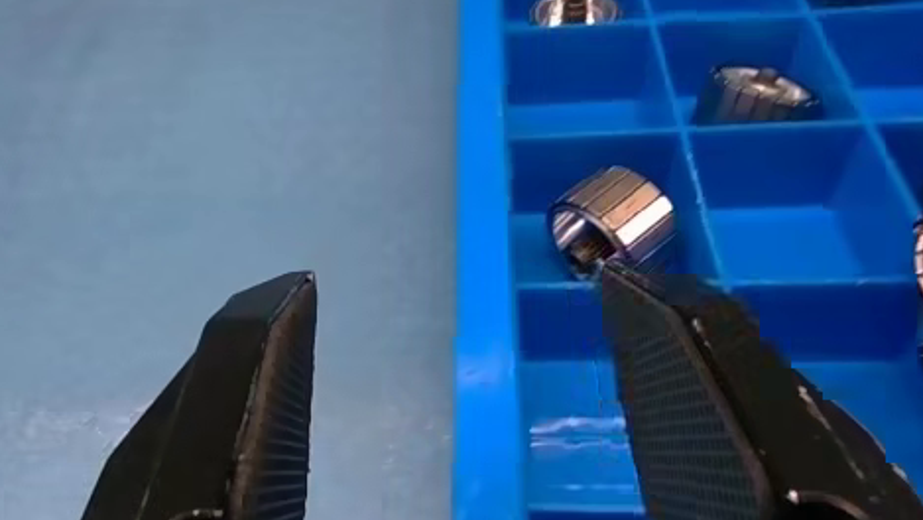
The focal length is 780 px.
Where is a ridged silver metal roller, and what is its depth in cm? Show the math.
Pixel: (615, 217)
Edge pixels: (562, 253), (662, 194)
Span in pixels = sqrt((662 - 562)^2 + (253 - 194)^2) = 116 px
Physical span: about 3.5 cm
Distance from the camera = focal length * physical span / span in pixels = 780 * 3.5 / 116 = 23.5 cm
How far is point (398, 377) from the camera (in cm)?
24.5
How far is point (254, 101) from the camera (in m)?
0.351
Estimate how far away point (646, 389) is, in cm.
8.8
